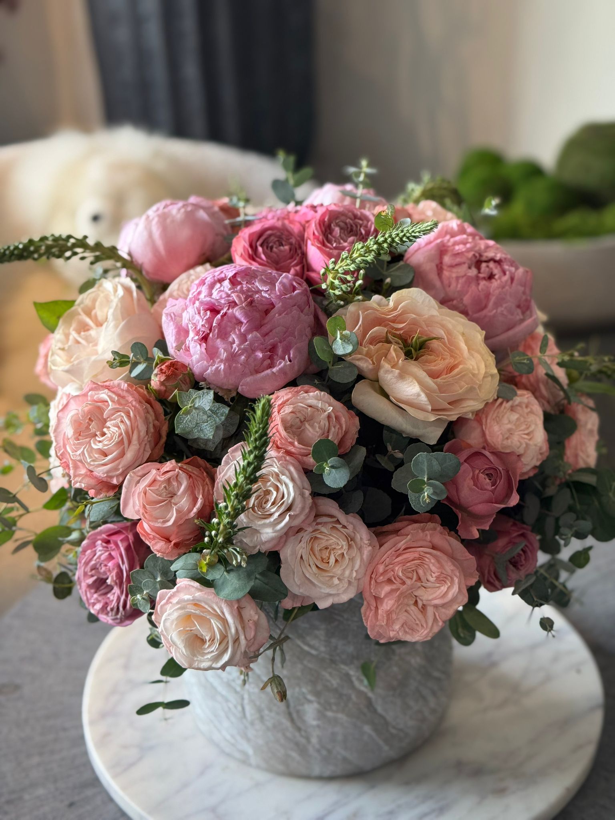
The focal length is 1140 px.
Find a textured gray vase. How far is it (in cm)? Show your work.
Pixel: (327, 699)
Edges: (197, 722), (448, 680)
Size in the image = √((448 − 197)² + (722 − 680)²) = 254 px
Real size ≈ 17.5 cm
Depth = focal length × real size / size in the image = 1140 × 17.5 / 254 = 78.5 cm
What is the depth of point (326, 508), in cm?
66.2
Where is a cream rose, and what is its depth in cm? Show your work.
Pixel: (422, 368)
Edges: (348, 306), (478, 409)
Size in the image = √((478 − 348)² + (409 − 306)²) = 166 px
Real size ≈ 9.7 cm
Depth = focal length × real size / size in the image = 1140 × 9.7 / 166 = 66.6 cm
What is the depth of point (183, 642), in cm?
65.5
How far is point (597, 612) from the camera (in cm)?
99.5
